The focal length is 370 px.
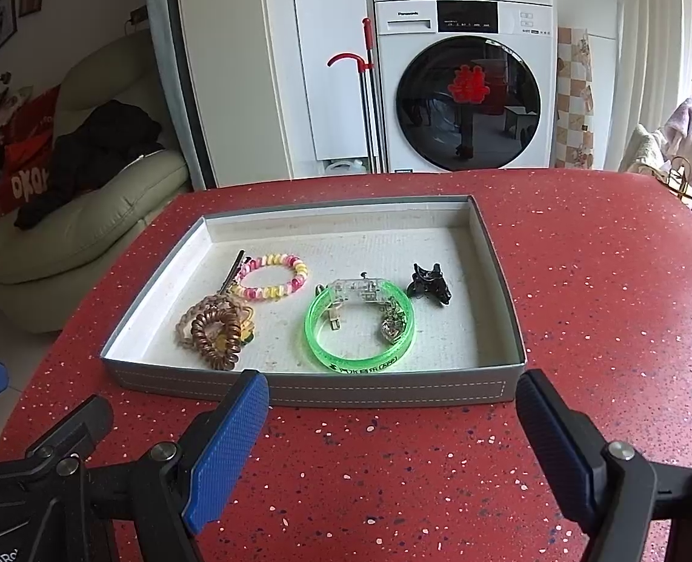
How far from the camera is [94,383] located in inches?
10.39

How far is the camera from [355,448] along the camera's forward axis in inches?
7.75

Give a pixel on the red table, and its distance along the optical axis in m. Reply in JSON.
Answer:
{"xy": [643, 318], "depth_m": 0.223}

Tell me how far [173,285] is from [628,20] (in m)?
1.33

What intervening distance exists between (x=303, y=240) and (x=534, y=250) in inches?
9.00

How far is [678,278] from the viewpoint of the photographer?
24.5 centimetres

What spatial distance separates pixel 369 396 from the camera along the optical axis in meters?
0.21

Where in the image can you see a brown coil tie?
[216,333]

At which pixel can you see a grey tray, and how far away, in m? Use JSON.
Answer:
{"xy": [310, 389], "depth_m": 0.207}

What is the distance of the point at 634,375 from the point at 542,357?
7.0 cm

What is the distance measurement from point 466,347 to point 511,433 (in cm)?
6.9

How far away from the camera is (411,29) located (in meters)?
0.97

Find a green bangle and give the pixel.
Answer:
(359, 330)

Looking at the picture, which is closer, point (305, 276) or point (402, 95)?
point (305, 276)

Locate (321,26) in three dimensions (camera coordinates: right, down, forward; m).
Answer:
(-0.108, -0.846, 1.033)

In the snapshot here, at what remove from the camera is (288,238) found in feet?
1.27

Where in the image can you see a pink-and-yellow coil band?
(274,277)

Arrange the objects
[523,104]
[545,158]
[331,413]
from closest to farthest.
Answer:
[331,413]
[523,104]
[545,158]

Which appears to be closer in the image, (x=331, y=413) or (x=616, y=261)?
(x=331, y=413)

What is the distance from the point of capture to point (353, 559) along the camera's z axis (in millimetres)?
145

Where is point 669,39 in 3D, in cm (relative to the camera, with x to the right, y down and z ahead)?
(87.1, -68.5, 56.2)

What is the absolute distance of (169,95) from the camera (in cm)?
95.7
